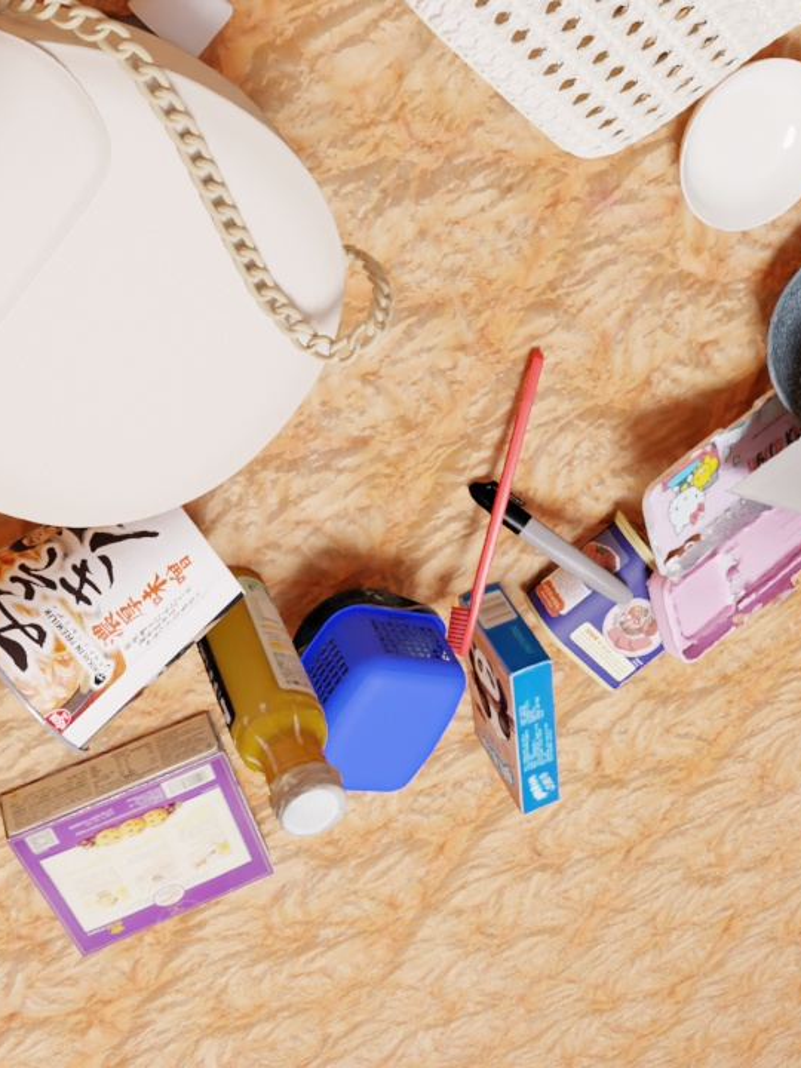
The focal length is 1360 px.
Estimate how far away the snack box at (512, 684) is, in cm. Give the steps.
Endpoints: (500, 585), (523, 812)
Real span: about 16.2 cm
Span in the image = sqrt((523 - 500)^2 + (812 - 585)^2) = 228 px
Distance = focal length * real span / span in the image = 1360 * 16.2 / 228 = 96.6 cm
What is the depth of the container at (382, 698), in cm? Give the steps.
Endpoints: (382, 606), (382, 792)
Real span: about 11.6 cm
Span in the image = 792 - 606 = 186 px
Distance = focal length * real span / span in the image = 1360 * 11.6 / 186 = 84.8 cm
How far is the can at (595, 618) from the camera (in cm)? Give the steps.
Endpoints: (557, 566), (643, 668)
Real span: about 9.6 cm
Span in the image = sqrt((643 - 557)^2 + (668 - 566)^2) = 133 px
Distance = focal length * real span / span in the image = 1360 * 9.6 / 133 = 98.2 cm
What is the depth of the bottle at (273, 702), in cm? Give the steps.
Endpoints: (234, 571), (341, 819)
Real span: about 15.7 cm
Span in the image = sqrt((341 - 234)^2 + (819 - 571)^2) = 270 px
Distance = focal length * real span / span in the image = 1360 * 15.7 / 270 = 79.1 cm
